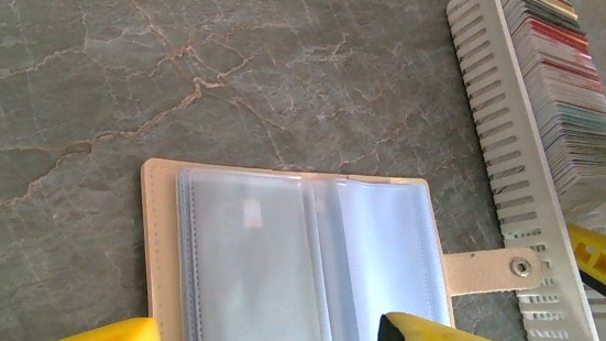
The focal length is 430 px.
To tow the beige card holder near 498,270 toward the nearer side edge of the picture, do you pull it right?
yes
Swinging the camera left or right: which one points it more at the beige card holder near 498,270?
right
